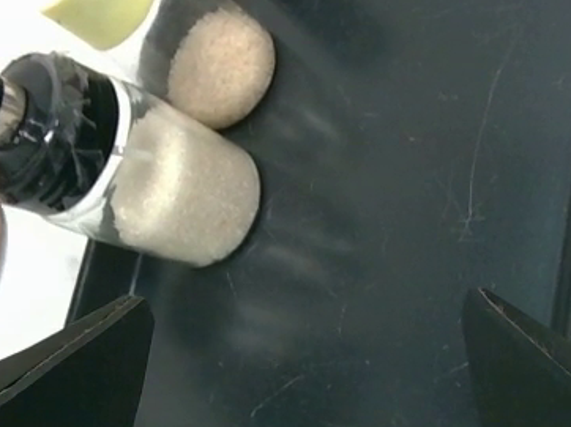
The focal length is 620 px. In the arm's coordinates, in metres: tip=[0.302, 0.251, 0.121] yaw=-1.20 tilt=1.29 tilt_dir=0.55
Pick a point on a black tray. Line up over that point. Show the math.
Black tray: at (426, 137)
Going straight down, the gripper lands at: (453, 359)
Gap right in the picture ≈ -0.002 m
Gap up in the picture ≈ 0.091 m
Picture right, in the arm's axes = (cos(yaw), sin(yaw)) = (cos(-1.20), sin(-1.20)) = (0.362, -0.932)
Picture up, in the arm's axes = (-sin(yaw), cos(yaw)) = (0.932, 0.362)
Move = gap right × picture right + gap up × picture up = -0.002 × (0.362, -0.932) + 0.091 × (0.932, 0.362) = (0.084, 0.035) m
Goal = tip + move = (0.302, 0.251) + (0.084, 0.035) = (0.386, 0.286) m
Distance to move = √(0.084² + 0.035²) = 0.091 m
Lined up already (within 0.02 m)? 0.091 ≥ 0.02, so no
